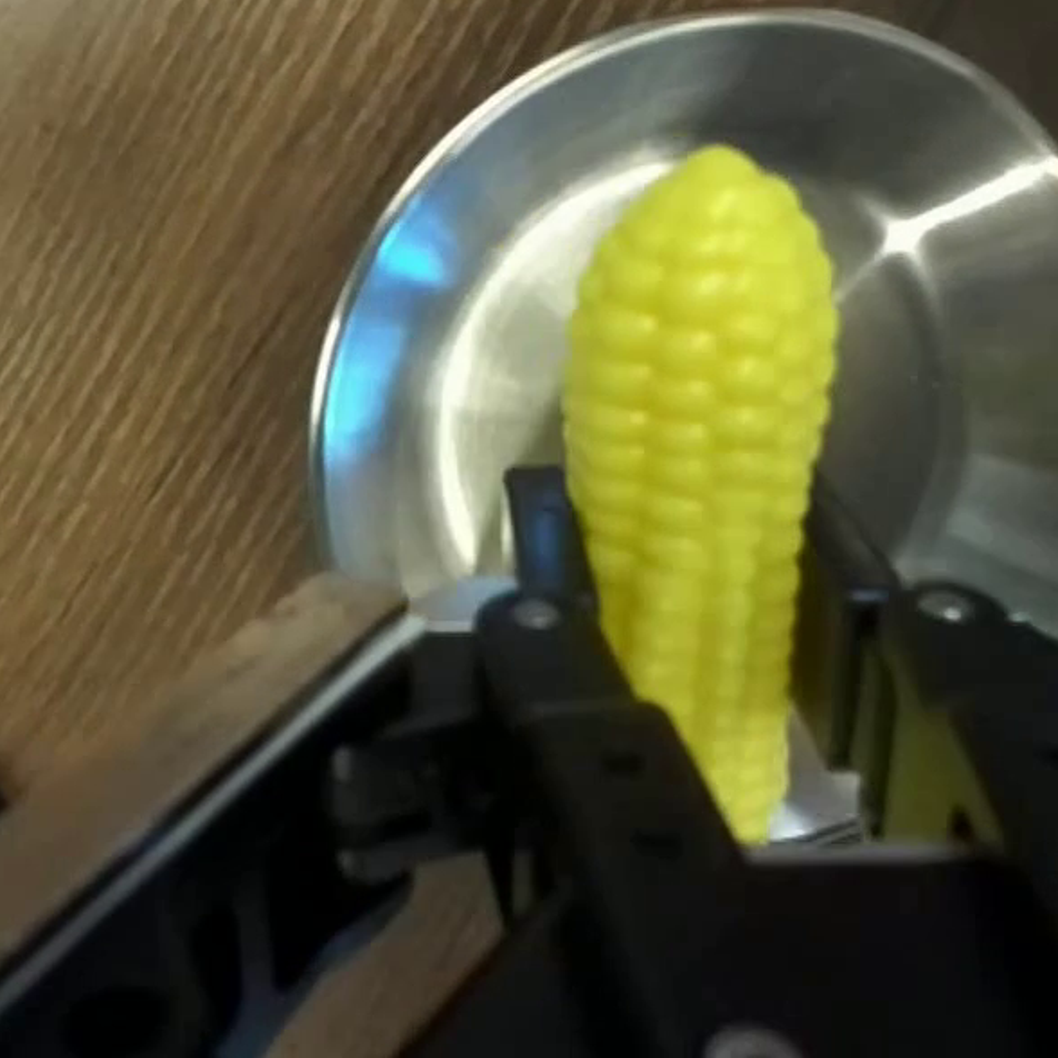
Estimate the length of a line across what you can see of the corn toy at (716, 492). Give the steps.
Actual size ≈ 2.9 cm
Opposite edges: (566, 475), (811, 504)
Size in pixels = √((811 − 566)² + (504 − 475)²) = 247 px
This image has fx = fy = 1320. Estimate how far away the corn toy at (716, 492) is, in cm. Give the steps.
Distance = focal length × actual size ÷ size in pixels = 1320 × 2.9 ÷ 247 = 15.5 cm
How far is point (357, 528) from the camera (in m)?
0.224
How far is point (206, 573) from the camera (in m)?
0.232
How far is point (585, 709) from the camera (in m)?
0.104
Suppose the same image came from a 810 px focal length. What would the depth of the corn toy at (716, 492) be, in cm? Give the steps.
Distance = focal length × actual size ÷ size in pixels = 810 × 2.9 ÷ 247 = 9.5 cm
